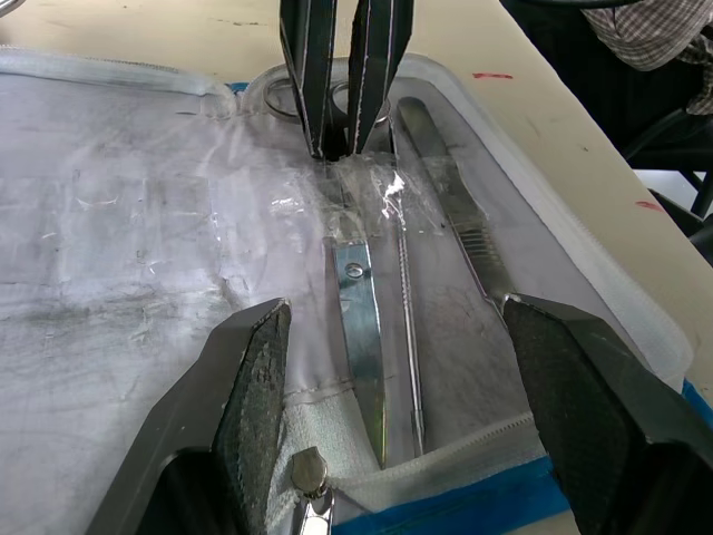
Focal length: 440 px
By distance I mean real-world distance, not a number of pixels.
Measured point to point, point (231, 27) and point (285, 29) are 112 millimetres apart.
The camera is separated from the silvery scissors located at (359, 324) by 102 millimetres.
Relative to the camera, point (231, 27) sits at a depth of 217 millimetres.
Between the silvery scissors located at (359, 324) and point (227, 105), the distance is 102 millimetres.
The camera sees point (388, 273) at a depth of 112 millimetres.
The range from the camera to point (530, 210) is 138 millimetres.
